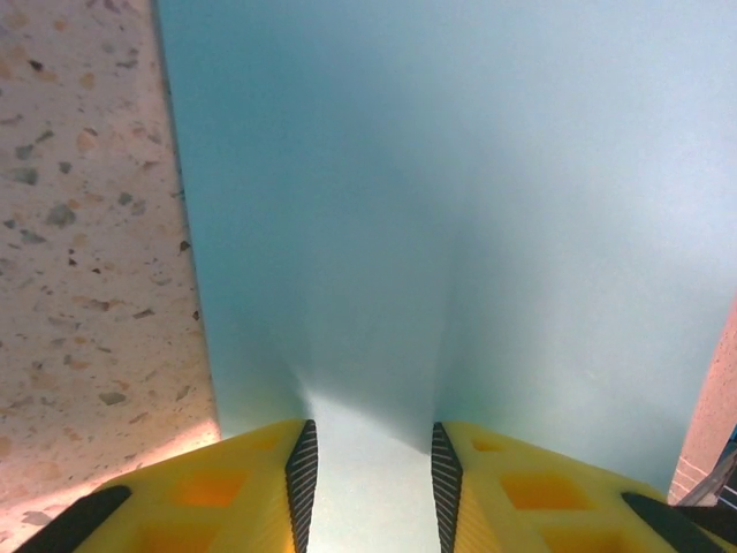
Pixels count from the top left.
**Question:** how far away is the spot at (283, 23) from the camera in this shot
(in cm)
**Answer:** about 7.5 cm

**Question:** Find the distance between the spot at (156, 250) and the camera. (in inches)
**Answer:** about 3.1 in

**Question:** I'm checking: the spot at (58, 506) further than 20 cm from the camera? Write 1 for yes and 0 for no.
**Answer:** 0

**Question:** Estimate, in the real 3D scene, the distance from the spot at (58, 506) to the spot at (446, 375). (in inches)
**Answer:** about 3.5 in

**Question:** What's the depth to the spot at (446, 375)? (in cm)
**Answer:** about 12.0 cm

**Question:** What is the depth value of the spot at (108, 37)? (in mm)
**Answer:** about 63 mm

